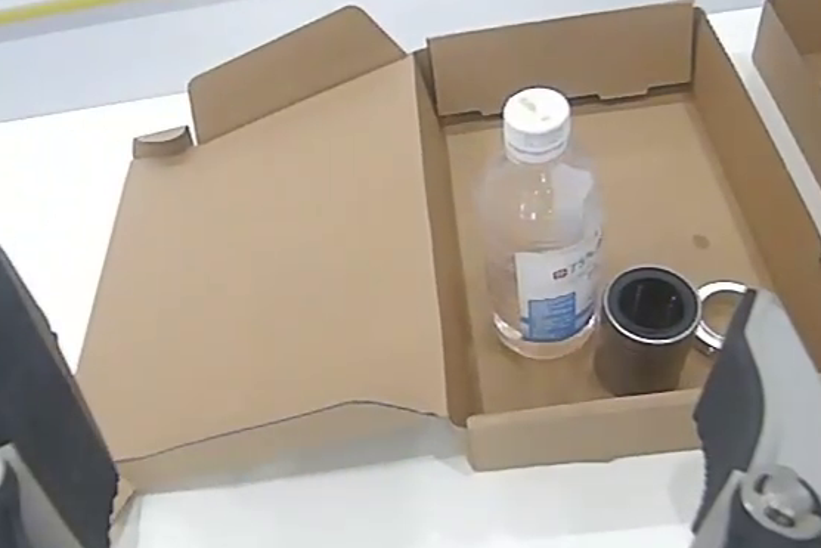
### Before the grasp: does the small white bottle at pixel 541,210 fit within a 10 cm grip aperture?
yes

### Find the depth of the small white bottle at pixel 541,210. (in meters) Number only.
0.341

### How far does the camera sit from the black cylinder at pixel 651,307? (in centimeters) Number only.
38.6

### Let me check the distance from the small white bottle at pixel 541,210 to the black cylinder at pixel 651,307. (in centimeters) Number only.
9.8

